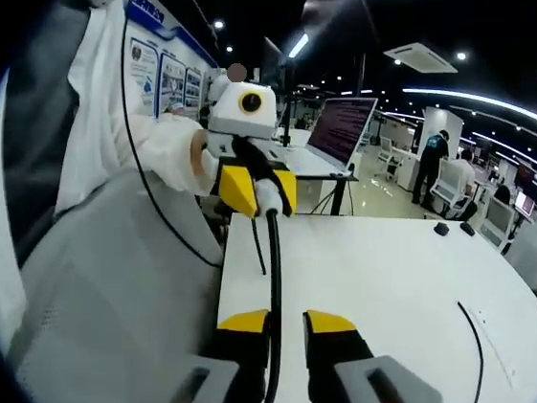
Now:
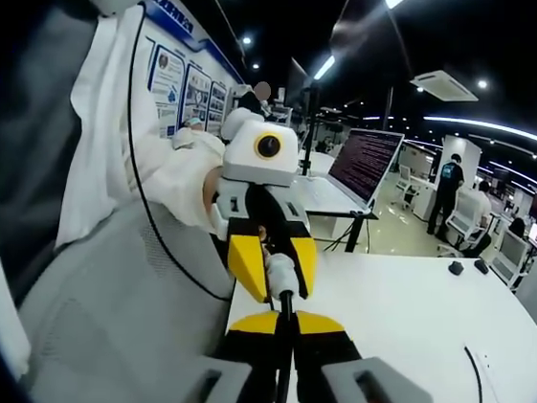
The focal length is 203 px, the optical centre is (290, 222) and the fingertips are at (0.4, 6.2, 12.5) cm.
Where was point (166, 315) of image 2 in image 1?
[161, 278]
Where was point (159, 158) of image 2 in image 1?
[146, 131]
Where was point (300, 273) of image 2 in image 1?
[283, 195]
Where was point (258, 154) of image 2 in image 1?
[242, 109]
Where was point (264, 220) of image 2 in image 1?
[249, 160]
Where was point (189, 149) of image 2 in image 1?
[173, 121]
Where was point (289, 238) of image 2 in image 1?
[272, 171]
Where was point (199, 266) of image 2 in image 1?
[190, 233]
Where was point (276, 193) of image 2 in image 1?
[257, 144]
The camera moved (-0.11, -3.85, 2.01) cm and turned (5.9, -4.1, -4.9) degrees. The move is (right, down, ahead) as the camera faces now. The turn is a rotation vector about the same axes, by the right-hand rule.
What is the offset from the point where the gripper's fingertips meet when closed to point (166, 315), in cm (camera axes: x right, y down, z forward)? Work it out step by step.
Same point in image 1: (161, 278)
Lens distortion: too large to triangulate
Depth by eye ~ 21.2 cm
Right of the camera ~ -16.6 cm
Down from the camera ~ 12.4 cm
From the fingertips = (right, down, depth) - fingertips = (-16.6, 12.4, 21.2) - (0.4, 6.2, 12.5) = (-17.0, 6.2, 8.7) cm
Is that point where the fingertips would close? no
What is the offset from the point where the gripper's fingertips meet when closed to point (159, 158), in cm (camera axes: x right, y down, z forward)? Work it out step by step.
Same point in image 1: (146, 131)
Lens distortion: too large to triangulate
Depth by eye ~ 23.1 cm
Right of the camera ~ -18.4 cm
Down from the camera ~ -9.0 cm
From the fingertips = (right, down, depth) - fingertips = (-18.4, -9.0, 23.1) - (0.4, 6.2, 12.5) = (-18.8, -15.2, 10.6) cm
Is that point where the fingertips would close? no
